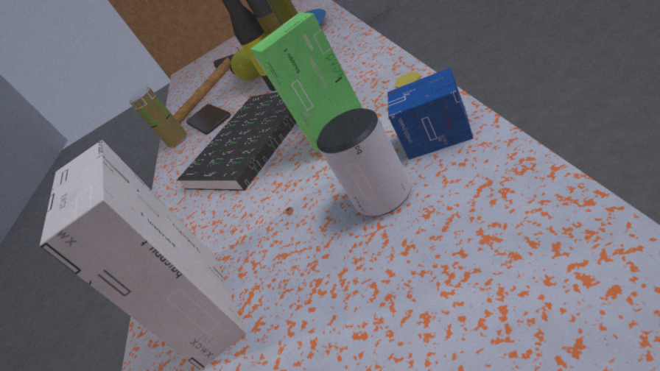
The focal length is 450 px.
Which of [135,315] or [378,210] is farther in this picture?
[378,210]

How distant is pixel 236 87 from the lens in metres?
1.115

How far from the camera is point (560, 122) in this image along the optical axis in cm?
178.9

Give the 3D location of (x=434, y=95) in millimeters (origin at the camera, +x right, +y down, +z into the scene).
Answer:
(122, -106, 531)

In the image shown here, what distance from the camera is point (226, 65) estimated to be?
1.238 metres

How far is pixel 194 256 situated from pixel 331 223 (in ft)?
0.550

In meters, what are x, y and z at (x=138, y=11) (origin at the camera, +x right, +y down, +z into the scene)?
(-0.593, -0.541, 1.407)

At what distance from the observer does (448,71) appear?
1.823 feet

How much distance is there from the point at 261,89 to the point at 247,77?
0.067 m

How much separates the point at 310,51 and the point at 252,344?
38.0 centimetres

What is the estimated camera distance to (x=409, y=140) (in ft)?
1.853

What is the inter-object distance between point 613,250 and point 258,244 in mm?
404

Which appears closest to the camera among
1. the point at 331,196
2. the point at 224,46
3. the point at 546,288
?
the point at 546,288

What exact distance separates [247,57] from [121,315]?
5.705ft

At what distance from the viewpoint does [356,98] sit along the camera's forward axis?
2.216 feet

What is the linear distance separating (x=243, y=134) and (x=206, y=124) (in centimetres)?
21.1

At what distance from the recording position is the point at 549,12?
2.425 meters

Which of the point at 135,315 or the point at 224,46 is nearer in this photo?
the point at 135,315

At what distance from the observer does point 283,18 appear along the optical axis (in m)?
0.656

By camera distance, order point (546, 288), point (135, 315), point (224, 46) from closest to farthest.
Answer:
point (546, 288) → point (135, 315) → point (224, 46)

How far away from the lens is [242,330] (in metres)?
0.492

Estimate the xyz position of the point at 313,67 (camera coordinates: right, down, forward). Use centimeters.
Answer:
(-2.3, -16.3, 62.5)
